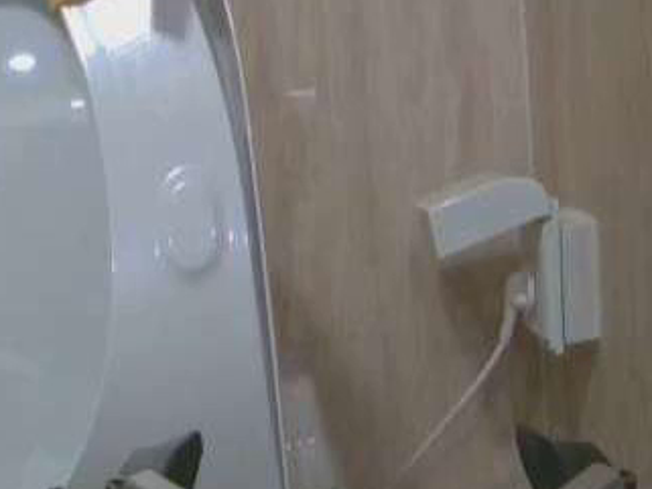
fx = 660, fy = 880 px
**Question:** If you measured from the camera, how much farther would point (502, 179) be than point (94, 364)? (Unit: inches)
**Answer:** Roughly 7.2 in.

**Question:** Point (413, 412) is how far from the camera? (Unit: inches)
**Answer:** Roughly 28.3 in.

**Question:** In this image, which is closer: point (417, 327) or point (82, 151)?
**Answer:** Point (82, 151), it seems.

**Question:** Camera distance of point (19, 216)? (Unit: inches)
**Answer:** 17.0 in, roughly.

